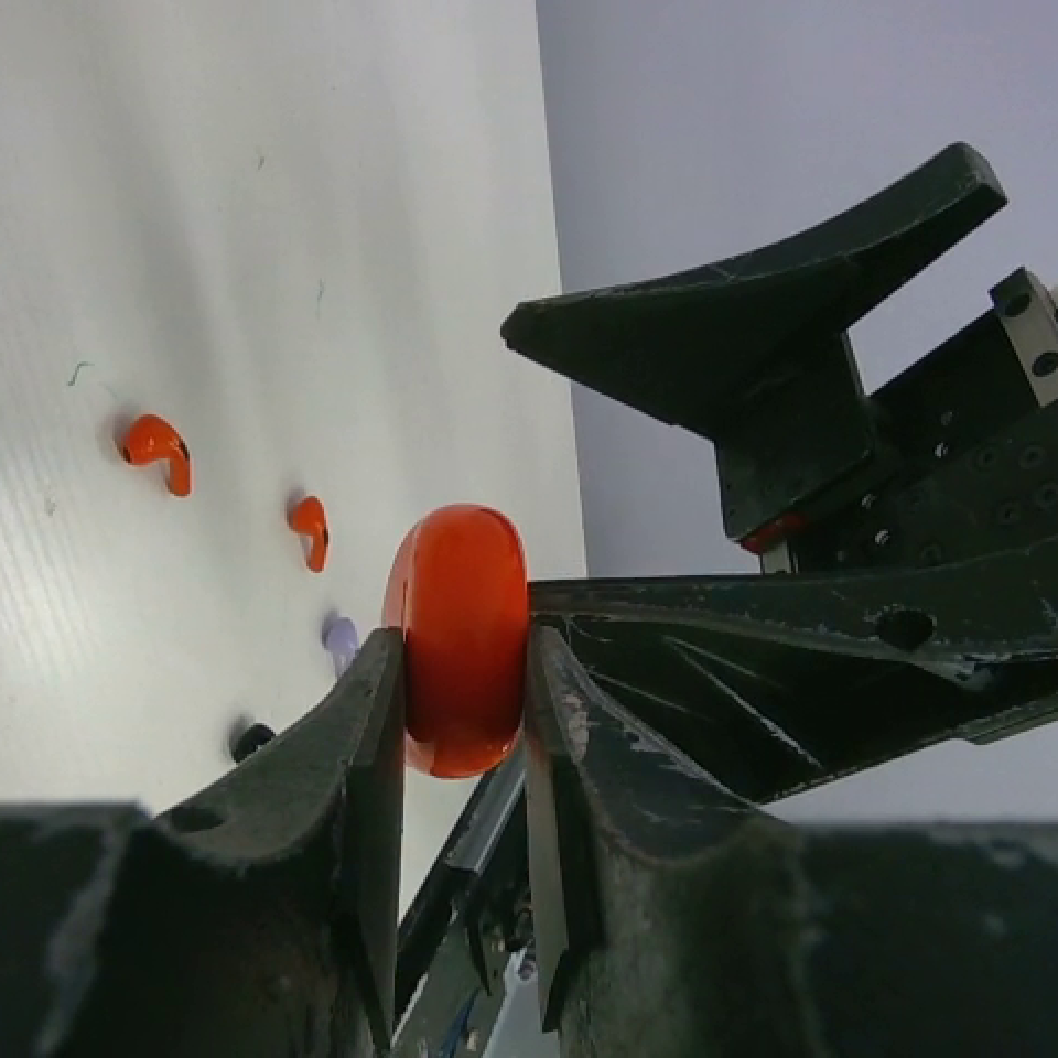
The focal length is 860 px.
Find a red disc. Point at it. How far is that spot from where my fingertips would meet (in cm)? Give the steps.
Where the fingertips would meet: at (465, 638), depth ~ 14.9 cm
Red disc: at (457, 585), depth ~ 13.7 cm
Forward = object depth - fingertip depth = 13.7 - 14.9 = -1.2 cm
Right of the fingertips ~ -0.1 cm
Down from the fingertips ~ -1.0 cm
Total distance = sqrt(forward**2 + right**2 + down**2) = sqrt((-1.2)**2 + (-0.1)**2 + (-1.0)**2) = 1.6 cm
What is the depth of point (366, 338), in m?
0.394
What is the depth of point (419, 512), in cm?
45.2
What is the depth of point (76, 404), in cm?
23.8
